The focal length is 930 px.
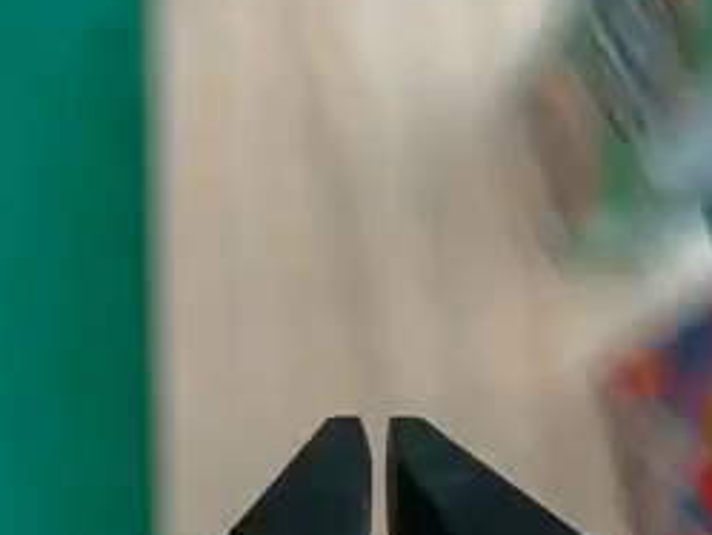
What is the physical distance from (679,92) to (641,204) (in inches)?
2.01

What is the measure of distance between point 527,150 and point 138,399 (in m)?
0.160

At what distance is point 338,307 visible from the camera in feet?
0.956

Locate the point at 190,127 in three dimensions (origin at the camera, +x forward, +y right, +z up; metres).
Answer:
(0.307, -0.055, 0.046)

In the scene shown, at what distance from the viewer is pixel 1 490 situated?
28.4cm

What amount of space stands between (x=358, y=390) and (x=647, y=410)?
0.278 ft

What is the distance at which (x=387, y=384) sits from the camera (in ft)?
0.931

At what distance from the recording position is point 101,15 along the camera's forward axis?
1.214 feet

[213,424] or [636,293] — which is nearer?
[213,424]

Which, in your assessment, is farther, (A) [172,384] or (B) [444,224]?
(B) [444,224]

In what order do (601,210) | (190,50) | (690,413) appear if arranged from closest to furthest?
(690,413)
(601,210)
(190,50)

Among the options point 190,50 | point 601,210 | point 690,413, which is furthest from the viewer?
point 190,50

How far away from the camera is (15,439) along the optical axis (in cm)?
29.1

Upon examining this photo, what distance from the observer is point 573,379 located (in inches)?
11.77

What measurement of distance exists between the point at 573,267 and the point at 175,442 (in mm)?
145

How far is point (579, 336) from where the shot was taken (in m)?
0.306

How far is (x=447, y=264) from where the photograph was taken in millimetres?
307

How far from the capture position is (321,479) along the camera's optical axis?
0.085 metres

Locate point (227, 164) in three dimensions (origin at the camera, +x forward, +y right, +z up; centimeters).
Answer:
(30.4, -4.2, 3.3)

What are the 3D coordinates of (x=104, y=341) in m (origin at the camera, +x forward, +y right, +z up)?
(0.313, -0.086, -0.025)

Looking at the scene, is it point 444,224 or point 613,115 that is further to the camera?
point 444,224

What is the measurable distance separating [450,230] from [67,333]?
0.438ft

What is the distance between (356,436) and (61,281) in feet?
0.796
